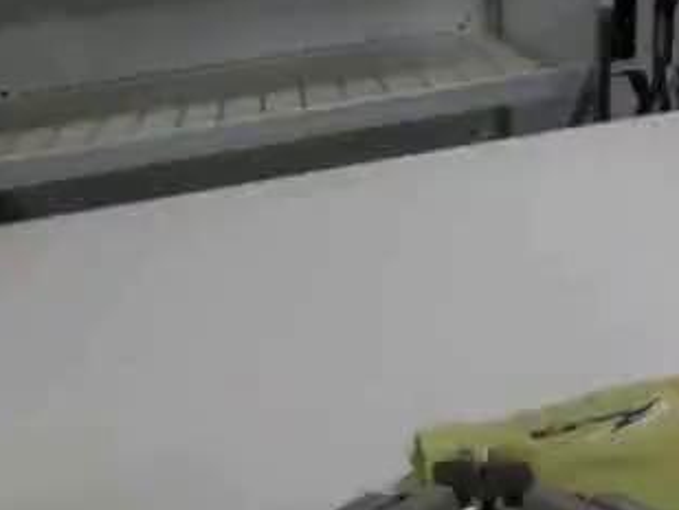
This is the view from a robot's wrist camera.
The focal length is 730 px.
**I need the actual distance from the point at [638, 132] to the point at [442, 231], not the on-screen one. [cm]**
22.3 cm

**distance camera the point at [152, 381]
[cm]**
34.6 cm

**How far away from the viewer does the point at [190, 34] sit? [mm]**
1293 mm

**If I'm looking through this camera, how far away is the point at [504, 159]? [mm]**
541 mm

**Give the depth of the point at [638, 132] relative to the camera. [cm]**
55.5 cm

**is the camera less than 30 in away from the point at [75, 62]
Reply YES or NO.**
NO

